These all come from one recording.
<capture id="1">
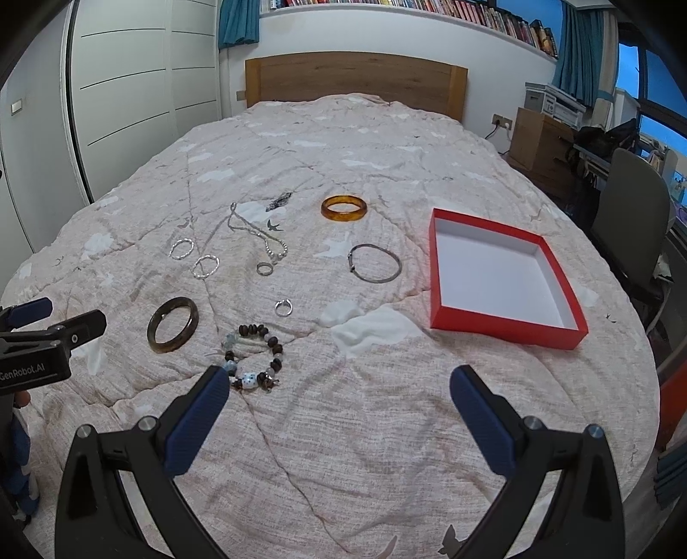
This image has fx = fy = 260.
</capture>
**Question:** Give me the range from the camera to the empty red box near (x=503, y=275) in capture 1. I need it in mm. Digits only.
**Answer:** 323

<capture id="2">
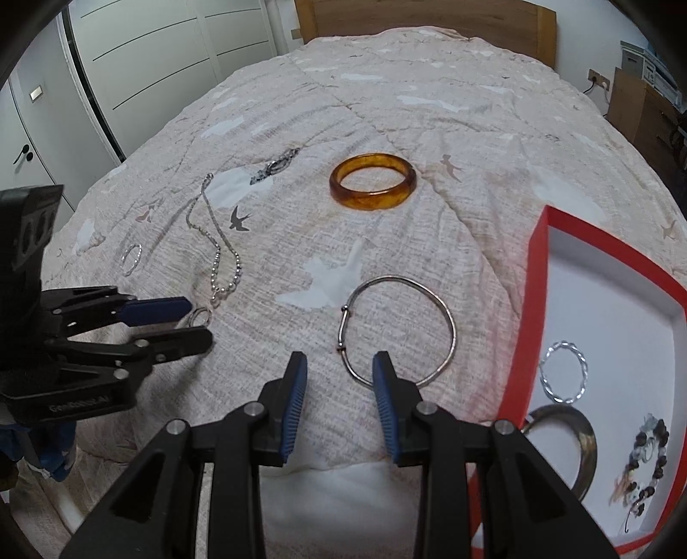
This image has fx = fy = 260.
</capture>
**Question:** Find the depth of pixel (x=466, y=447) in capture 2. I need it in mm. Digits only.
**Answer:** 60

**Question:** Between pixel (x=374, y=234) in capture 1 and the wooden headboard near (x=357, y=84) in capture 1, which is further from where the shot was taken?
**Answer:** wooden headboard near (x=357, y=84) in capture 1

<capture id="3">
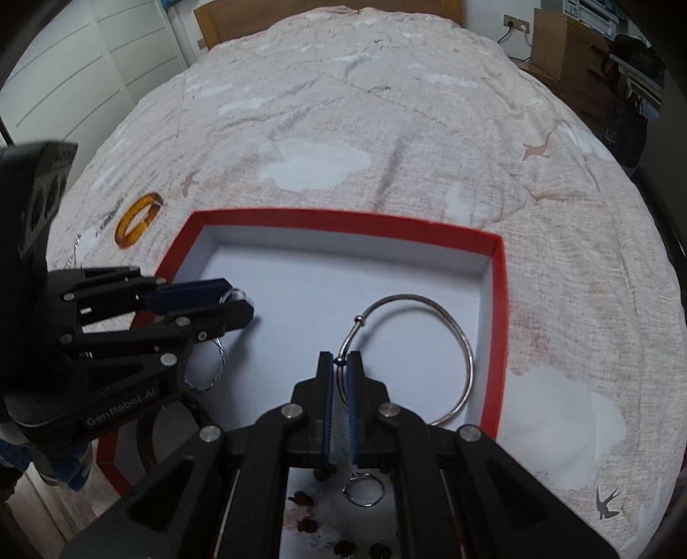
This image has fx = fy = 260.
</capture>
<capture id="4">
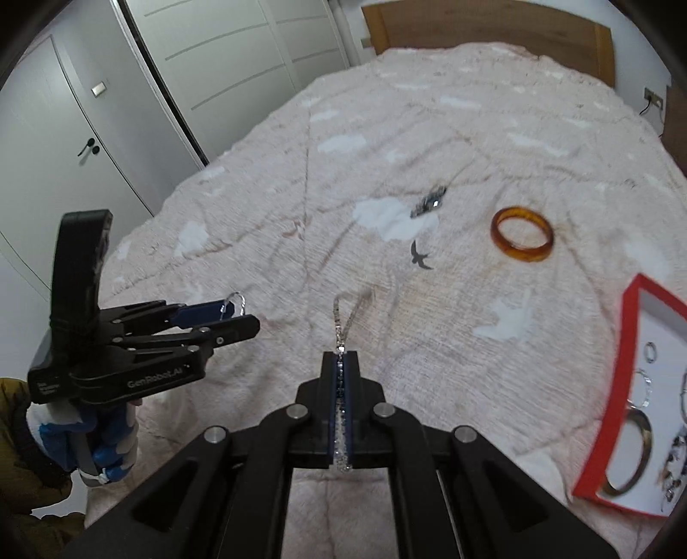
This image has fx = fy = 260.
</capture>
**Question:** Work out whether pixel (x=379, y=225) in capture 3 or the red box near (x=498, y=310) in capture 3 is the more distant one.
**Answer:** pixel (x=379, y=225) in capture 3

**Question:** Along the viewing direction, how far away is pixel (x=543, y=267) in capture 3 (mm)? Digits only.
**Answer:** 132

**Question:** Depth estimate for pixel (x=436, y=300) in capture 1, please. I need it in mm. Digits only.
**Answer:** 257

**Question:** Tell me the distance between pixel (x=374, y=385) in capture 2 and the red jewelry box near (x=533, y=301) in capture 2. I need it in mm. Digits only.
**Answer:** 101

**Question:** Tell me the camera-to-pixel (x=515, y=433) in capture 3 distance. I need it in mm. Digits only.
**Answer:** 94

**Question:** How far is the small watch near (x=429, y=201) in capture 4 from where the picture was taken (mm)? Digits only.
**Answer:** 294

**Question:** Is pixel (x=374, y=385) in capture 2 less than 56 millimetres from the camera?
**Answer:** No

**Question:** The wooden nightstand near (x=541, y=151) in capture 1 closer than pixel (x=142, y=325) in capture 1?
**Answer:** No

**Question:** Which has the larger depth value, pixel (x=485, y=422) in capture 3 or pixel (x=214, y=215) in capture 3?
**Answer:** pixel (x=214, y=215) in capture 3

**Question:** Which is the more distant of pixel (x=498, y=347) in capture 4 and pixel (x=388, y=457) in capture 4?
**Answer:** pixel (x=498, y=347) in capture 4

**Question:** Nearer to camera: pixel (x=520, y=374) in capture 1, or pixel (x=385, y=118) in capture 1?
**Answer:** pixel (x=520, y=374) in capture 1

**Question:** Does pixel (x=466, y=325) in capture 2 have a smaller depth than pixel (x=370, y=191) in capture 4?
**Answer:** Yes

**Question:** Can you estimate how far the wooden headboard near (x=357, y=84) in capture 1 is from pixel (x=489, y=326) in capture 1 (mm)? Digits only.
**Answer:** 1839

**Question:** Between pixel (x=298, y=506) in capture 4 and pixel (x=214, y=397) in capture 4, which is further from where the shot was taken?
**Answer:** pixel (x=214, y=397) in capture 4

